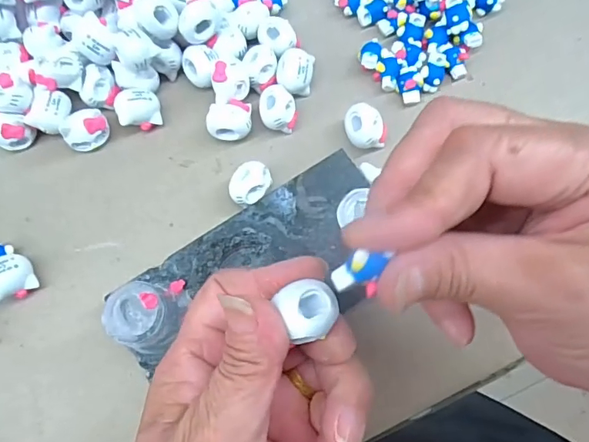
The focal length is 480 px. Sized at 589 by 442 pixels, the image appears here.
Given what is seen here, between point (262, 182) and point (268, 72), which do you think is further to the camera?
point (268, 72)

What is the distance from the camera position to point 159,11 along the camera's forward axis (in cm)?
27.5

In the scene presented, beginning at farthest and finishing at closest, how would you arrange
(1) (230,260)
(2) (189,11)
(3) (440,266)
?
1. (2) (189,11)
2. (1) (230,260)
3. (3) (440,266)

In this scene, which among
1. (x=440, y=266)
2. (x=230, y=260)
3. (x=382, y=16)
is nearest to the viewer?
(x=440, y=266)

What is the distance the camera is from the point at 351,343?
173 mm

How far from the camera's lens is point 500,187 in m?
0.134

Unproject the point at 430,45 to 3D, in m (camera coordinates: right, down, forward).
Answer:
(0.084, -0.108, 0.300)

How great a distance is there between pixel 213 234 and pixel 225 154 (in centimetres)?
5.9

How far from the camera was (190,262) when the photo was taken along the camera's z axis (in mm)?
247

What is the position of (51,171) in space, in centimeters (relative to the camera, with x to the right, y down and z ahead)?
(-14.5, -3.0, 28.4)

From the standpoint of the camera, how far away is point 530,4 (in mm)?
320

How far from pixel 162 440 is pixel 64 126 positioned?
0.192 meters

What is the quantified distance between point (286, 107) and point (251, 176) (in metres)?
0.048

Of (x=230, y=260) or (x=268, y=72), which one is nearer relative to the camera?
(x=230, y=260)

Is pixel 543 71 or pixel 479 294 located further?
pixel 543 71

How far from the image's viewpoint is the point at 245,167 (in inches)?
10.44

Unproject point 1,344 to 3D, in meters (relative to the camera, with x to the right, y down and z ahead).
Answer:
(-0.153, 0.064, 0.247)

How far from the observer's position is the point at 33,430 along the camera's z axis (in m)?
0.234

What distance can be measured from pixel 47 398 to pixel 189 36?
21.2 centimetres

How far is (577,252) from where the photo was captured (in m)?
0.136

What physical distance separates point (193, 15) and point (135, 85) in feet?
0.173

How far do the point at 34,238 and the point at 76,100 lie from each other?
0.086 meters

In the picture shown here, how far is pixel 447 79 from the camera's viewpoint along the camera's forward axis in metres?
0.300
